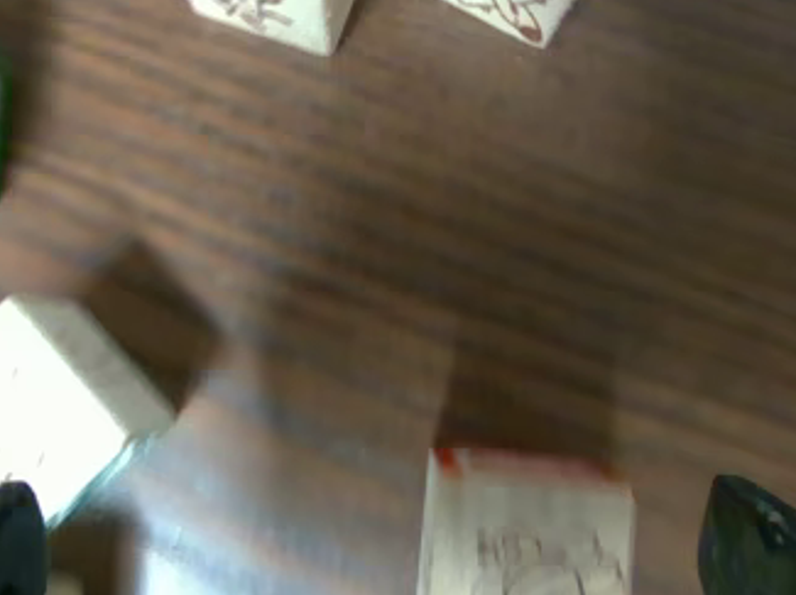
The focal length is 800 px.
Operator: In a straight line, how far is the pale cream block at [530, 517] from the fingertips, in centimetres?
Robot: 3.7
